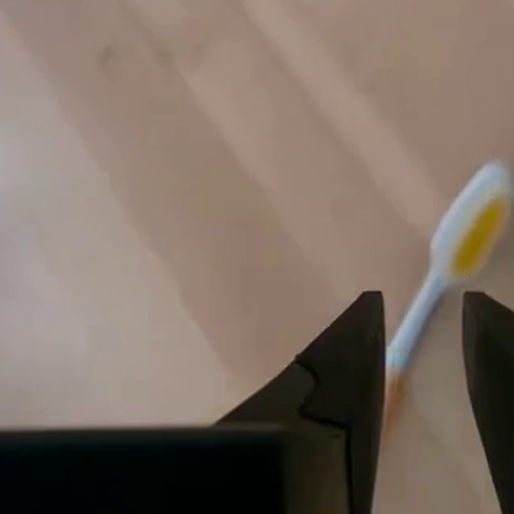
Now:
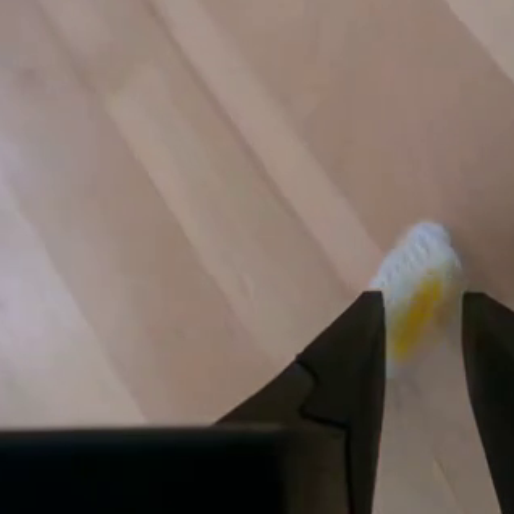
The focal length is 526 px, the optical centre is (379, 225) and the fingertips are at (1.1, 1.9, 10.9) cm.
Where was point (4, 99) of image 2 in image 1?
[85, 76]
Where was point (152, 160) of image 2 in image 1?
[230, 126]
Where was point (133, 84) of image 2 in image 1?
[211, 58]
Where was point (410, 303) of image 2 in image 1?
[474, 235]
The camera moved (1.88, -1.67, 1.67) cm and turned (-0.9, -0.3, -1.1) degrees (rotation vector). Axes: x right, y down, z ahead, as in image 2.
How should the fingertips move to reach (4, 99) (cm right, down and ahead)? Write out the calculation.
In image 1: (85, 76)
Lens distortion: small
Corrected for the turn = (85, 76) rotated by (0.9, 0.3, 1.1) degrees = (90, 62)
Shift in x = 90 - 4 = 86 px
Pixels from centre = 90 - 379 = -289 px
Depth = (focal length · move right - pixels from centre · move ahead) / shift = (526 · 1.88 - (-289) · 1.67) / 86 = (988.88 - (-482.63)) / 86 = 1471.51 / 86 = 17.1 cm
Right of the camera = (x - centre x) · depth / focal length = (4 - 379) · 17.1 / 526 = -12.2 cm
Down from the camera = (y - centre y) · depth / focal length = (99 - 225) · 17.1 / 526 = -4.1 cm
From the fingertips = (right, down, depth) - fingertips = (-12.2, -4.1, 17.1) - (1.1, 1.9, 10.9) = (-13.3, -6.0, 6.2) cm
Between the fingers? no
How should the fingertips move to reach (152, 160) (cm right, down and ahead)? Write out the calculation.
In image 1: (230, 126)
Lens distortion: small
Corrected for the turn = (230, 126) rotated by (0.9, 0.3, 1.1) degrees = (235, 115)
Shift in x = 235 - 152 = 83 px
Pixels from centre = 235 - 379 = -144 px
Depth = (focal length · move right - pixels from centre · move ahead) / shift = (526 · 1.88 - (-144) · 1.67) / 83 = (988.88 - (-240.48)) / 83 = 1229.36 / 83 = 14.8 cm
Right of the camera = (x - centre x) · depth / focal length = (152 - 379) · 14.8 / 526 = -6.4 cm
Down from the camera = (y - centre y) · depth / focal length = (160 - 225) · 14.8 / 526 = -1.8 cm
From the fingertips = (right, down, depth) - fingertips = (-6.4, -1.8, 14.8) - (1.1, 1.9, 10.9) = (-7.5, -3.7, 3.9) cm
Between the fingers? no
